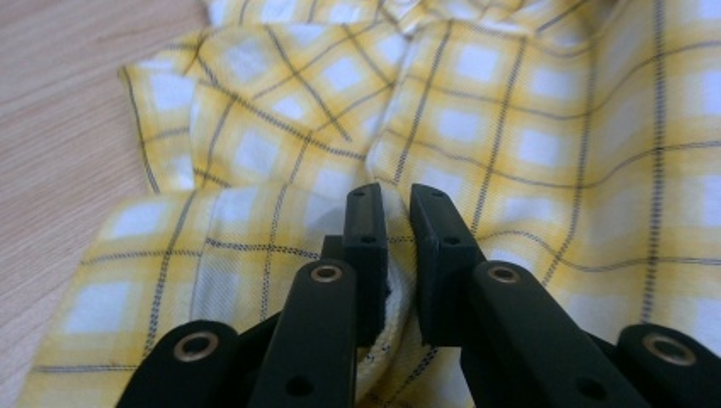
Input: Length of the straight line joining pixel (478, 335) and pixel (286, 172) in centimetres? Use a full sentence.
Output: The vector from pixel (478, 335) to pixel (286, 172) has a length of 7.8 centimeters.
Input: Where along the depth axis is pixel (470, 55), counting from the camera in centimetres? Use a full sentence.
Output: The camera depth at pixel (470, 55) is 16.5 centimeters.
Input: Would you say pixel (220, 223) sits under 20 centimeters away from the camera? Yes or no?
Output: Yes
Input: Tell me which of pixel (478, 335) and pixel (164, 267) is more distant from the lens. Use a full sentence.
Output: Between pixel (478, 335) and pixel (164, 267), the object deeper in the scene is pixel (164, 267).
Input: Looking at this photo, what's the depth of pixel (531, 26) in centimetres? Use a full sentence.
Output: In camera coordinates, pixel (531, 26) has a depth of 17.3 centimeters.
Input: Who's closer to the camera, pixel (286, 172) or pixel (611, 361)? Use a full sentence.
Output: Of pixel (611, 361) and pixel (286, 172), the one nearer the lens is pixel (611, 361).
